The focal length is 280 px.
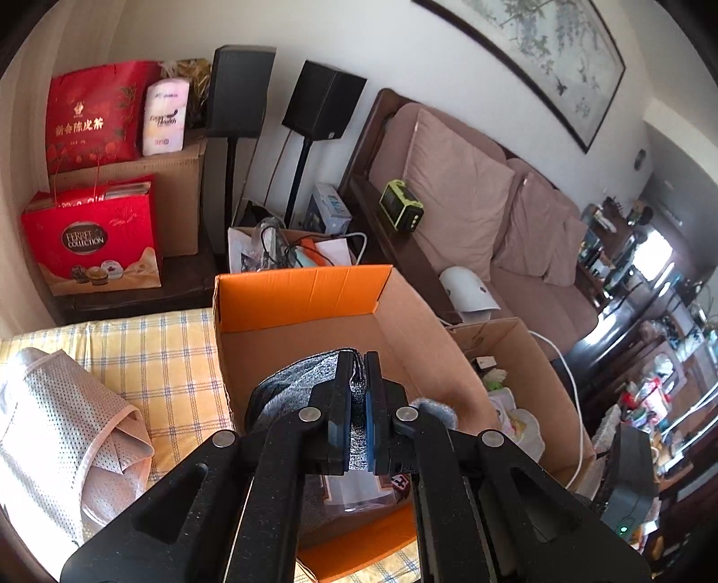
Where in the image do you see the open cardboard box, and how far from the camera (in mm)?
[422,314], 355 mm

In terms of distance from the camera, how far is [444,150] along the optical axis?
78.8 centimetres

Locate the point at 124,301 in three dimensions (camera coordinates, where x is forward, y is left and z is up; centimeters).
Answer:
(44.7, 50.6, -2.7)

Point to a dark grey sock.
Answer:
(292, 386)

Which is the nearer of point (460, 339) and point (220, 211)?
point (460, 339)

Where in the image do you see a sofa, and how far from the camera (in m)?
[494, 215], 0.978 m

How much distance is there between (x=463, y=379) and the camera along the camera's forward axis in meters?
0.304

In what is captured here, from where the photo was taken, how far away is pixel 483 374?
0.472 meters

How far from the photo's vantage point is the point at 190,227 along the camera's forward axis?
1.818 ft

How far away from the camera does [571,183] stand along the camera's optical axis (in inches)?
59.79

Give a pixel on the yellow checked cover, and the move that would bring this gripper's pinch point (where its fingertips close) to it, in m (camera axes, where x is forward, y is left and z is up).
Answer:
(166,359), offset (0.134, 0.223, -0.048)

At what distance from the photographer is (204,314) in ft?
1.063

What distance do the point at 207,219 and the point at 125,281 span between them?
428mm

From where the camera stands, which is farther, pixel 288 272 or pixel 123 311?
pixel 123 311

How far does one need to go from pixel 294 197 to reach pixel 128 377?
0.793 m

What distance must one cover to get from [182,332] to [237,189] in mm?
697

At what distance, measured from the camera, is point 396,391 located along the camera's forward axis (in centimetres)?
9.3

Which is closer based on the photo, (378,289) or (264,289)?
(264,289)

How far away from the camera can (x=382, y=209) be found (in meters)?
0.779

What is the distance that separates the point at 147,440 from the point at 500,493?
29.8 cm

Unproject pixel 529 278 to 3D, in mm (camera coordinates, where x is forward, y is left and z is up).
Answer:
(1339, -972, 59)
